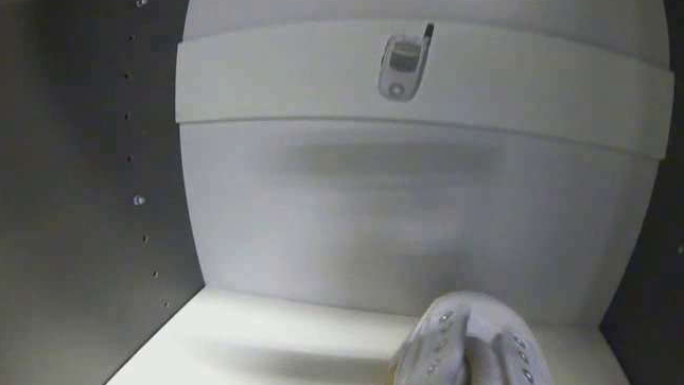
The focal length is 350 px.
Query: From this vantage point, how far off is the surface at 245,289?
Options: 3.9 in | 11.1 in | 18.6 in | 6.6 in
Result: 11.1 in
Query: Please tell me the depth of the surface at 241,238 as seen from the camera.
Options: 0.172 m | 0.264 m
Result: 0.264 m
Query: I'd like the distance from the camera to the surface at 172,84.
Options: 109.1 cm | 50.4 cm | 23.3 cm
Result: 23.3 cm
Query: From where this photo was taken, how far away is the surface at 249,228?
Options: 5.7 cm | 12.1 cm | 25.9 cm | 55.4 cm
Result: 25.9 cm
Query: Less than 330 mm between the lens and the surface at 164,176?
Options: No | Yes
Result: Yes
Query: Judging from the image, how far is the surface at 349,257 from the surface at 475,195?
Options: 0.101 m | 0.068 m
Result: 0.101 m
